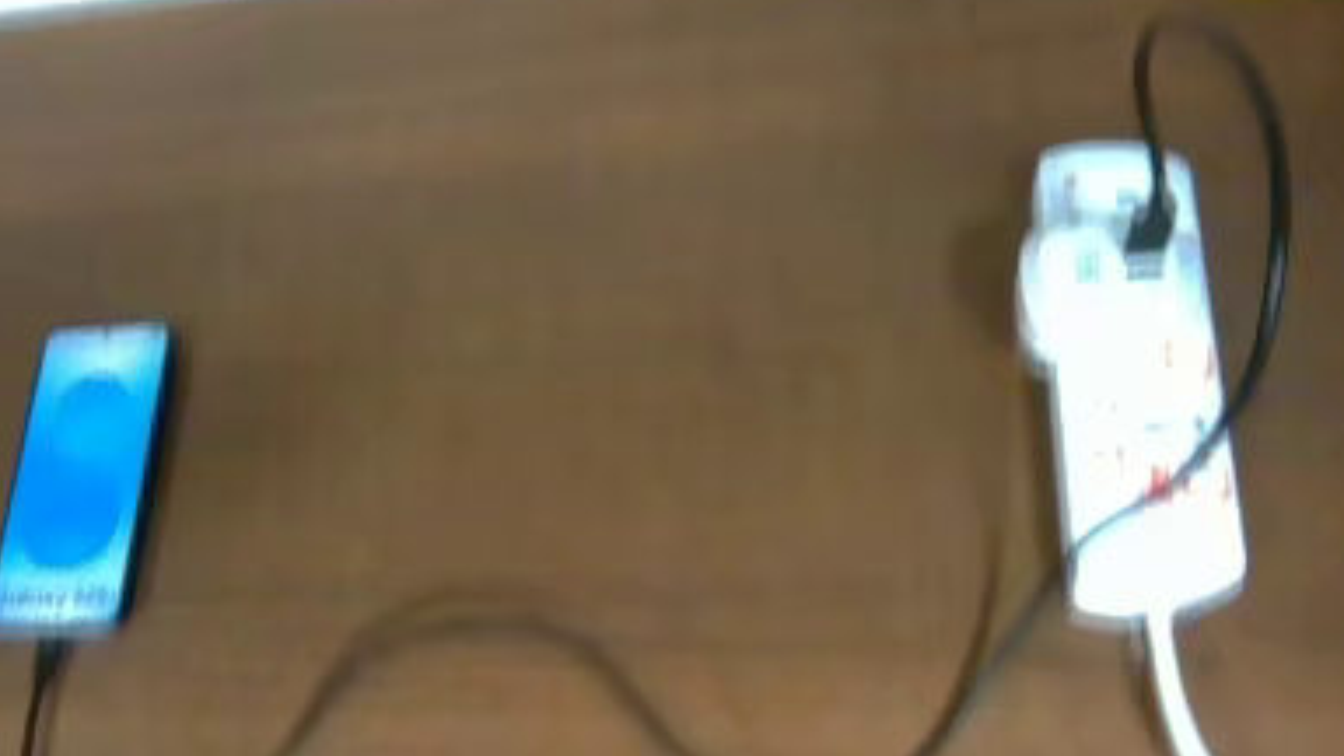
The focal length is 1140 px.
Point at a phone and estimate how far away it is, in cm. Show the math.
Position in the image: (61, 593)
Opposite edges: (53, 639), (109, 325)
Span in pixels = √((109 − 53)² + (639 − 325)²) = 319 px
Actual span ≈ 16.5 cm
Distance from the camera = focal length × actual span ÷ span in pixels = 1140 × 16.5 ÷ 319 = 59.0 cm
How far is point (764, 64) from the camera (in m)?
0.590
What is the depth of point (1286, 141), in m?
0.528
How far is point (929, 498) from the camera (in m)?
0.496
